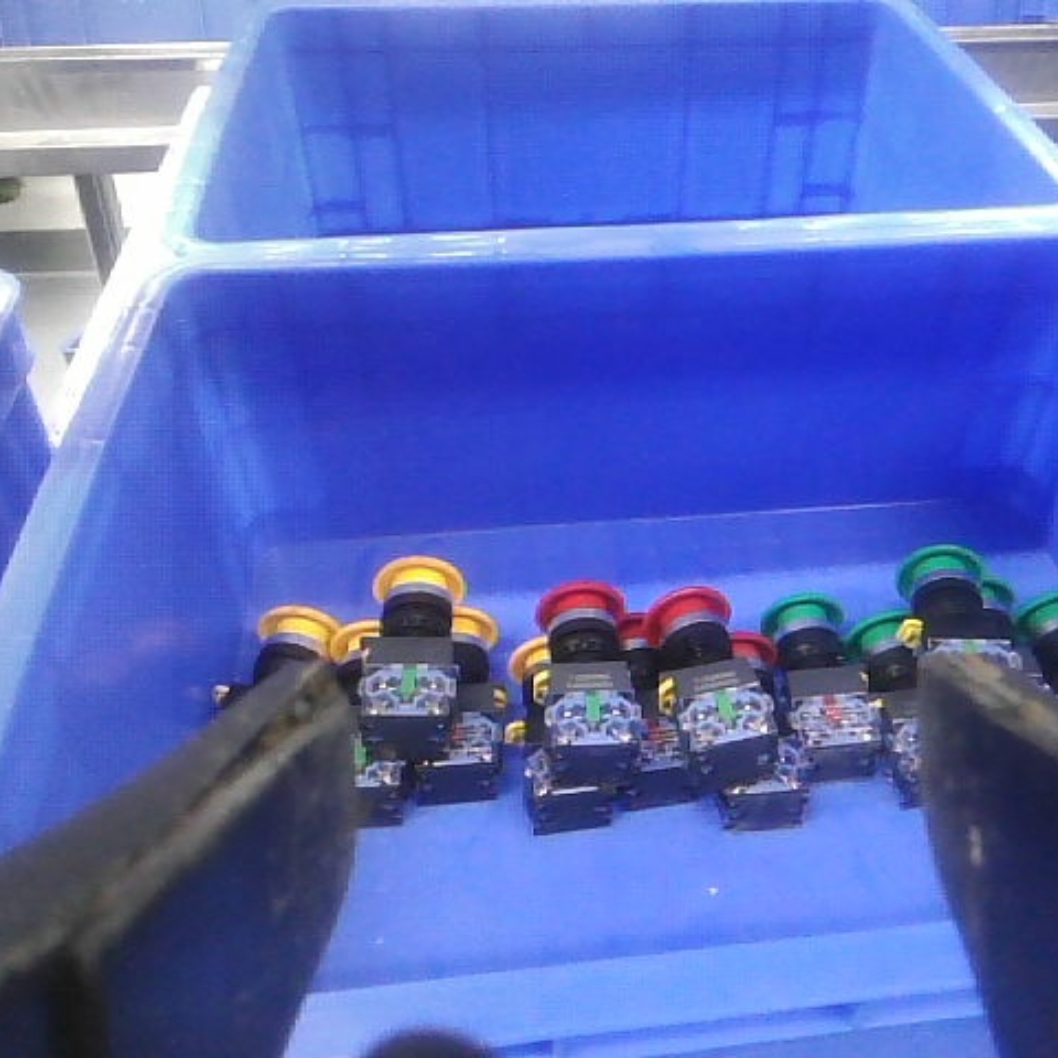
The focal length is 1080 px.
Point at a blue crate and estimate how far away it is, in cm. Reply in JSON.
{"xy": [397, 120], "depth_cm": 72.9}
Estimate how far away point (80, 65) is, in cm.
98.9
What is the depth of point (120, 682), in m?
0.353
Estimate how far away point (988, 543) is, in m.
0.554
